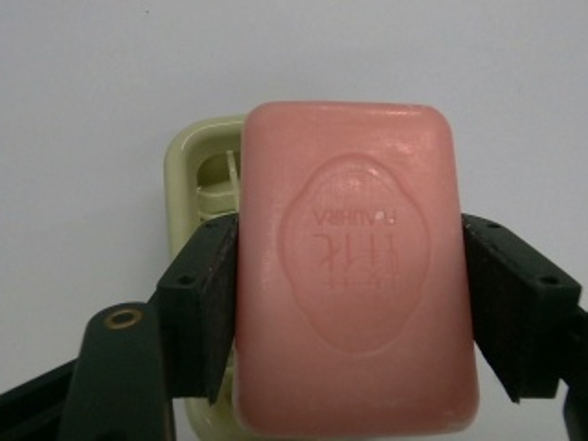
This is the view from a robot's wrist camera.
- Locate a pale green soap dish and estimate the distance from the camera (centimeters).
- column 195, row 169, 16cm
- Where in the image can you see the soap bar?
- column 357, row 267
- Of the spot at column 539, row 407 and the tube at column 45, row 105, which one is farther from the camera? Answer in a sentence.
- I don't see the tube anywhere in the frame.
